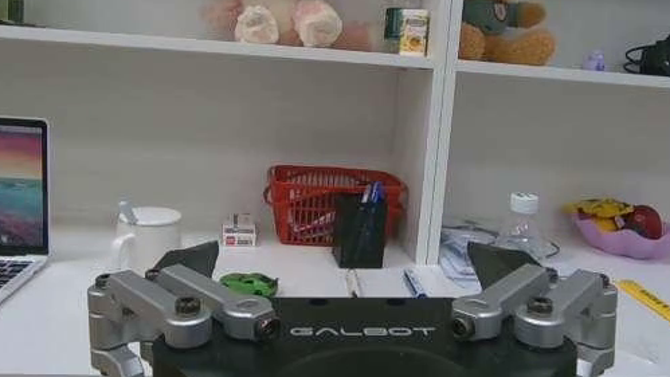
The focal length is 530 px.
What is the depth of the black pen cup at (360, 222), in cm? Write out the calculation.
Actual size ≈ 11.4 cm
Edge pixels: (357, 267), (362, 197)
Size in the image = √((362 - 357)² + (267 - 197)²) = 70 px
Depth = focal length · actual size / size in the image = 530 · 11.4 / 70 = 86.3 cm
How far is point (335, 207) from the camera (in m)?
0.908
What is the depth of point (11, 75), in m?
1.017
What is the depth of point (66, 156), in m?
1.044
